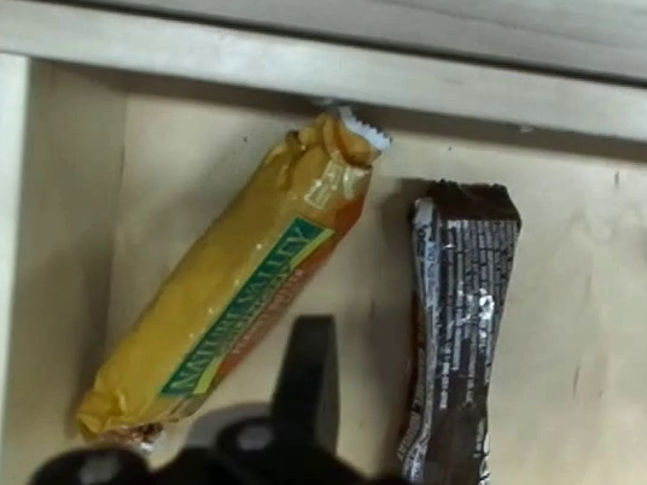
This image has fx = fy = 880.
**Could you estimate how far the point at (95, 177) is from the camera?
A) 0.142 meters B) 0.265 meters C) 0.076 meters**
B) 0.265 meters

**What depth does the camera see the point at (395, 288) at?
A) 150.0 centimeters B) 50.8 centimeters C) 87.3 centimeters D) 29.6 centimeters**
D) 29.6 centimeters

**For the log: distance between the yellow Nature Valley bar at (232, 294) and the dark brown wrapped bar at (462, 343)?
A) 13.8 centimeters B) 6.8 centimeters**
B) 6.8 centimeters

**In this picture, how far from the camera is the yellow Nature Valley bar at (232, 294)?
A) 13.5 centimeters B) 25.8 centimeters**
B) 25.8 centimeters

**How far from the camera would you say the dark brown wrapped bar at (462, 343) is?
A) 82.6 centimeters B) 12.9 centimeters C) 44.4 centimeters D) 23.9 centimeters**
D) 23.9 centimeters

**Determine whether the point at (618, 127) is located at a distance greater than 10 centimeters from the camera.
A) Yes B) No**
A) Yes

